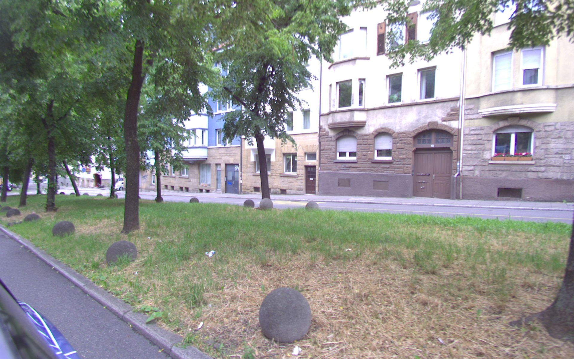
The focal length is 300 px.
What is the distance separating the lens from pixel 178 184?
34410mm

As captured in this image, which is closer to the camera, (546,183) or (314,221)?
(314,221)

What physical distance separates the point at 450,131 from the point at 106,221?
1630 cm

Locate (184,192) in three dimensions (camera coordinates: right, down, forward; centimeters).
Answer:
(-1110, 157, 3371)

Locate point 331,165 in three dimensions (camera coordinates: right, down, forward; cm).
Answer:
(338, -86, 2084)

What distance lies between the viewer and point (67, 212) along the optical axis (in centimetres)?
1254

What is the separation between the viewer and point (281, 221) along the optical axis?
731 centimetres

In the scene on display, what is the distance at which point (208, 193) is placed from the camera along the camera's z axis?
3065cm

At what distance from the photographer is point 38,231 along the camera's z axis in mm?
8420

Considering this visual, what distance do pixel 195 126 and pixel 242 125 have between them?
19598 millimetres

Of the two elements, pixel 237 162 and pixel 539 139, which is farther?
pixel 237 162

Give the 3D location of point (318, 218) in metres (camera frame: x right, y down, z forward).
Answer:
(0.89, 0.95, 7.31)

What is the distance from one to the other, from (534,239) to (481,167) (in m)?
12.0

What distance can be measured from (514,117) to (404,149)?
5.25 metres

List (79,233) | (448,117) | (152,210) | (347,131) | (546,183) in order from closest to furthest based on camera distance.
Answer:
(79,233)
(152,210)
(546,183)
(448,117)
(347,131)

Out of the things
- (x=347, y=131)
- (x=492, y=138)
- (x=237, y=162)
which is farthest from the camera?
(x=237, y=162)

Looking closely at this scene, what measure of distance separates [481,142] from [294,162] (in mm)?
14249

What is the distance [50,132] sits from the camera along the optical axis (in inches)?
497

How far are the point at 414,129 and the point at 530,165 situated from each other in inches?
219

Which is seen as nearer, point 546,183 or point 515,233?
point 515,233

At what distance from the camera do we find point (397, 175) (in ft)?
58.0

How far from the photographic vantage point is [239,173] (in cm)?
2727

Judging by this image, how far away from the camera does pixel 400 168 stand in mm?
17662
